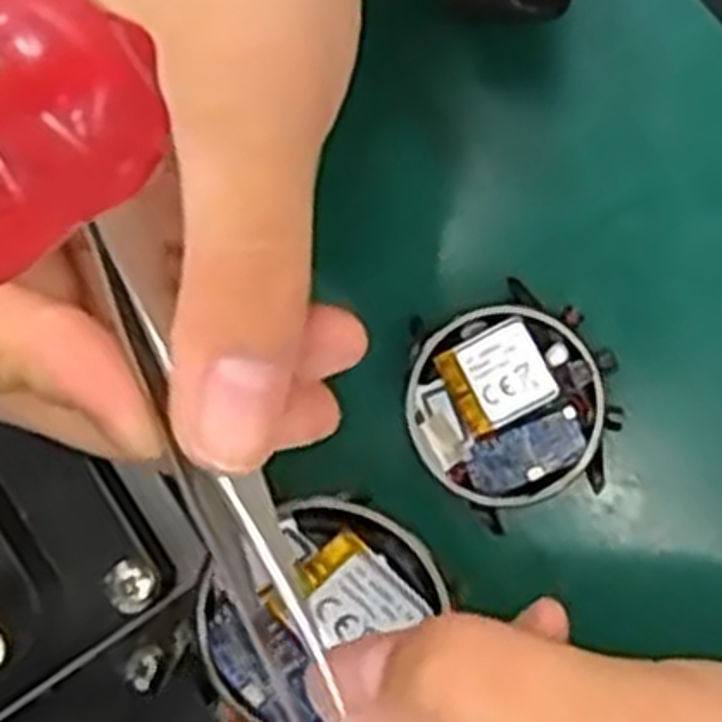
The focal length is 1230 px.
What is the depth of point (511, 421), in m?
0.278
